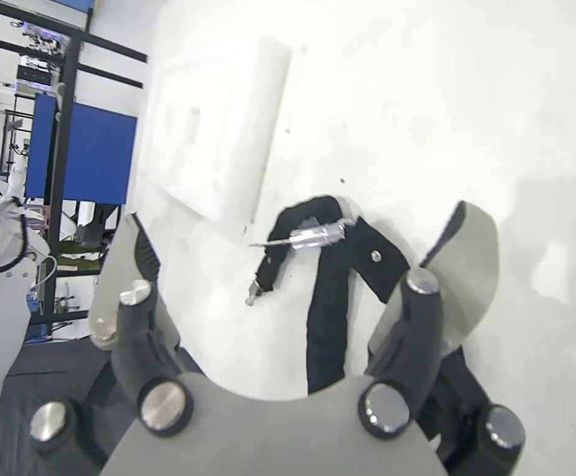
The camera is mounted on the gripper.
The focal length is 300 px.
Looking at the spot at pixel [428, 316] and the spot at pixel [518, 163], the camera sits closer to the spot at pixel [428, 316].
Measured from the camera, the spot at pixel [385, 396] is 6.0 cm away.
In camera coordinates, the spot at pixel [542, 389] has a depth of 15.6 cm.
